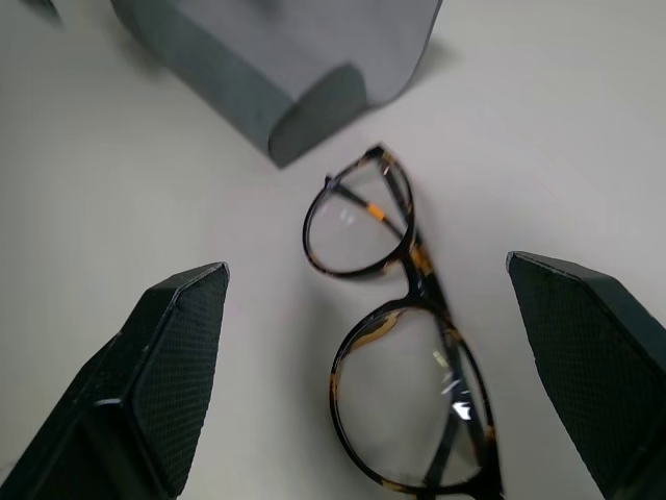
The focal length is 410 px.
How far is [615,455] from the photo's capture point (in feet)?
0.211

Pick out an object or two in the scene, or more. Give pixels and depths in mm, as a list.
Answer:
- lenses (408, 400): 126 mm

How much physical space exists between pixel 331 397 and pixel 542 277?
0.069m

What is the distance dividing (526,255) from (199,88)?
0.599 feet

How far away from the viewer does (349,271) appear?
153mm

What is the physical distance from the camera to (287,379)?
0.422 ft

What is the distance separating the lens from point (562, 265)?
3.28 inches

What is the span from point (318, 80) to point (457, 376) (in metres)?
0.131

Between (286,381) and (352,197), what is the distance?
80 mm

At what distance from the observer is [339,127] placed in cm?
19.6

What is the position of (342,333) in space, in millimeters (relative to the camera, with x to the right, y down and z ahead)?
(5, 29, 139)

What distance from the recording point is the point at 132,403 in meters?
0.056

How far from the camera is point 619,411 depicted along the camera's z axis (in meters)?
0.063

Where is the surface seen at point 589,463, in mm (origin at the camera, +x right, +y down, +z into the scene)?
(46, 38, 70)

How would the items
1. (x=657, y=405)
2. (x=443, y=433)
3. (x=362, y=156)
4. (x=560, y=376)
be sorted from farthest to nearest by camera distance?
(x=362, y=156), (x=443, y=433), (x=560, y=376), (x=657, y=405)

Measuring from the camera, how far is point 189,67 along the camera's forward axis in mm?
207

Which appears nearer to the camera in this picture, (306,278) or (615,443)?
(615,443)

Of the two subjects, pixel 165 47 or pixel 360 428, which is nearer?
pixel 360 428
